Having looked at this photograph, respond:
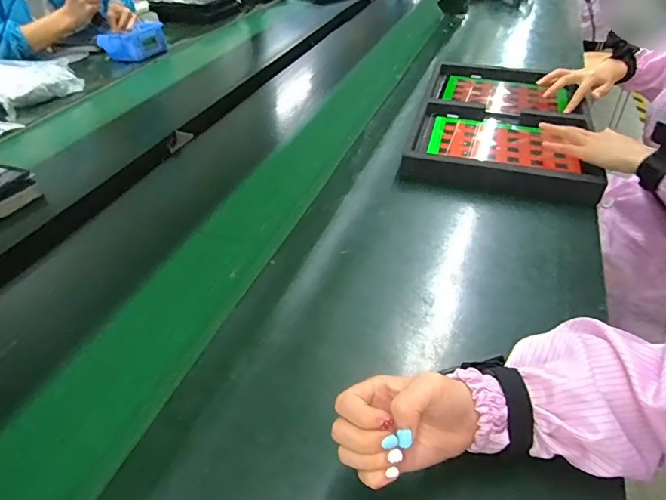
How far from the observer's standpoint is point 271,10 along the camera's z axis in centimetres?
152.7

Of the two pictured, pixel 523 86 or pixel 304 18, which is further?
pixel 304 18

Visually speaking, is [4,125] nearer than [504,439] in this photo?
No

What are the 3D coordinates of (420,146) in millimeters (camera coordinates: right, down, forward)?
(149, -175, 743)

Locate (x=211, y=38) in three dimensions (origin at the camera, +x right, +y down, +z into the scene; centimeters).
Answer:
(-35.8, -62.7, 132.3)

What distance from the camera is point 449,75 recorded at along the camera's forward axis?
92.6 centimetres

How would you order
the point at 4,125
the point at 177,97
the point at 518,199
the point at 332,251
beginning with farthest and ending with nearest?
the point at 177,97, the point at 4,125, the point at 518,199, the point at 332,251

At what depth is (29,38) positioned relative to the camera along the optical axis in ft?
3.694

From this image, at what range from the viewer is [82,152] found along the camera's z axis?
1151 millimetres

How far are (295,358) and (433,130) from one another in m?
0.513

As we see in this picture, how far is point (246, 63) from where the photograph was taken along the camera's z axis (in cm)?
147.9

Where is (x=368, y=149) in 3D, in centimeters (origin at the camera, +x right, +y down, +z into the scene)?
(6.1, -17.1, 75.2)

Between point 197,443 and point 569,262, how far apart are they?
0.470 meters

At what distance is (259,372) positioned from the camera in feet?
1.391

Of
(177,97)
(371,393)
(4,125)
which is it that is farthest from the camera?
(177,97)

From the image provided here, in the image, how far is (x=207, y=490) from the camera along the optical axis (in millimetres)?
348

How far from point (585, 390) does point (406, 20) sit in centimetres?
111.0

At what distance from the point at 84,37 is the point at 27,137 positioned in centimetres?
61.5

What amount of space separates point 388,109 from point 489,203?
0.313 m

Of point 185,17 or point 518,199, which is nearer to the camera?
point 518,199

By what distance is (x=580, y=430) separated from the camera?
1.064 ft

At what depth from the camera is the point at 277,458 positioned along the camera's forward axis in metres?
0.370

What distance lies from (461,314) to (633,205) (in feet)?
1.689
